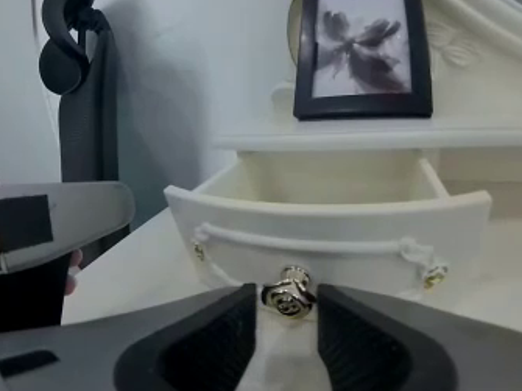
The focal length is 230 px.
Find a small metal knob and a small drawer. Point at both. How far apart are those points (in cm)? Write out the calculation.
Small metal knob: at (289, 296), depth ≈ 8.4 cm
Small drawer: at (374, 221), depth ≈ 8.1 cm
Gap in the image plane ≈ 4.2 cm
Depth gap = 8.4 − 8.1 = 0.3 cm
Distance = √(gap in the image plane² + depth gap²) = √(4.2² + 0.3²) = 4.2 cm
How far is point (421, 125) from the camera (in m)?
0.147
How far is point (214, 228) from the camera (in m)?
0.104
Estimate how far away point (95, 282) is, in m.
0.167
